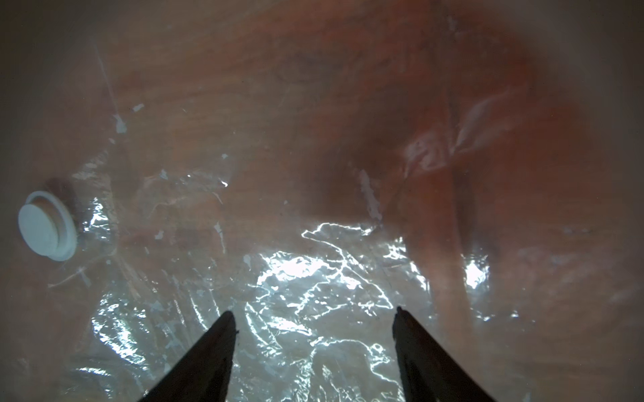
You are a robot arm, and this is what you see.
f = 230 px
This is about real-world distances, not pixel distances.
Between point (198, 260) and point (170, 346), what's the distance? about 9 cm
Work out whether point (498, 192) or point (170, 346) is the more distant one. point (170, 346)
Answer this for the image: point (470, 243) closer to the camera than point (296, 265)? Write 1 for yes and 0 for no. 1
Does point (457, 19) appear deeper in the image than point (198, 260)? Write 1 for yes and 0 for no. 0
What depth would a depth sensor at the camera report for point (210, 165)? about 15 cm
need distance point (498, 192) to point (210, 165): about 16 cm
